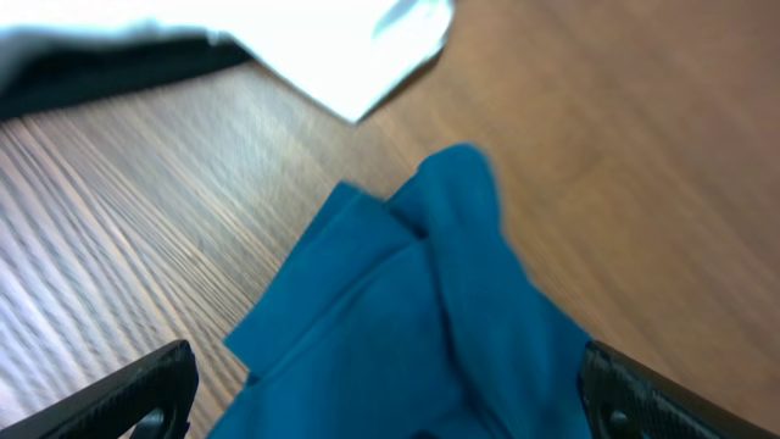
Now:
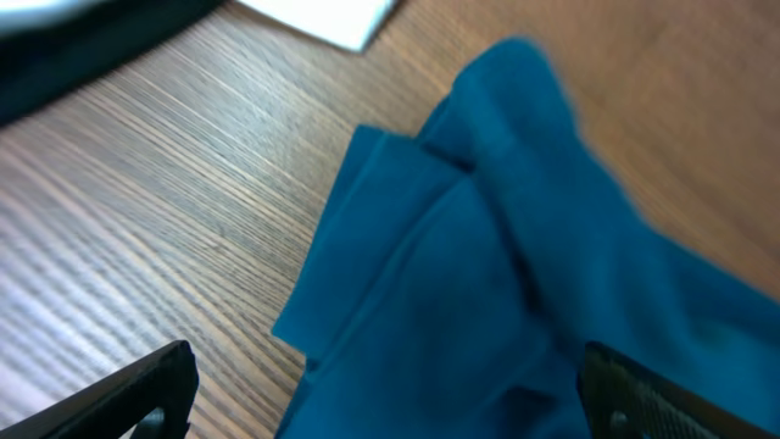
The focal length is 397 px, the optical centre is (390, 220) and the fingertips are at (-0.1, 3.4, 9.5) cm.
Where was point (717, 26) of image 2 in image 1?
[642, 167]
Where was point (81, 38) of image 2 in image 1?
[129, 61]
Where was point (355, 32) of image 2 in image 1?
[354, 108]
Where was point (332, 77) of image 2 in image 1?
[327, 139]
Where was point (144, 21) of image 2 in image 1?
[185, 59]
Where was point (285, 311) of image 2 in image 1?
[239, 328]
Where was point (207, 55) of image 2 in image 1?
[228, 98]
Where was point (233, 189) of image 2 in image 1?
[220, 211]
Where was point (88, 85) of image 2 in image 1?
[122, 98]
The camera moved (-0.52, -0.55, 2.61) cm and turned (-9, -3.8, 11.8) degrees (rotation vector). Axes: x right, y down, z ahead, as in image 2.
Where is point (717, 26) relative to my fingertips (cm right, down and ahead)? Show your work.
Match in image 1: (642, 167)
Lens distortion: small
With the camera's turn undone = (642, 167) rotated by (9, 3.8, -11.8) degrees = (669, 39)
Disparity in x = 669 - 717 = -48 px
Pixels from centre = 669 - 390 = 279 px
Depth = (focal length * move right - pixels from centre * move ahead) / disparity = (397 * (-0.52) - 279 * 2.61) / (-48) = (-206.44 - 728.19) / (-48) = -934.63 / (-48) = 19.5 cm
Right of the camera ~ 16.3 cm
Down from the camera ~ -9.7 cm
From the fingertips = (right, down, depth) - fingertips = (16.3, -9.7, 19.5) - (-0.1, 3.4, 9.5) = (16.4, -13.1, 10.0) cm
Between the fingers? no
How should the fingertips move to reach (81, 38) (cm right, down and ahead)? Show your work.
Match in image 1: (129, 61)
Lens distortion: small
With the camera's turn undone = (129, 61) rotated by (9, 3.8, -11.8) degrees = (116, 50)
Disparity in x = 116 - 81 = 35 px
Pixels from centre = 116 - 390 = -274 px
Depth = (focal length * move right - pixels from centre * move ahead) / disparity = (397 * (-0.52) - (-274) * 2.61) / 35 = (-206.44 - (-715.14)) / 35 = 508.7 / 35 = 14.5 cm
Right of the camera ~ -11.5 cm
Down from the camera ~ -6.7 cm
From the fingertips = (right, down, depth) - fingertips = (-11.5, -6.7, 14.5) - (-0.1, 3.4, 9.5) = (-11.4, -10.1, 5.0) cm
Between the fingers? no
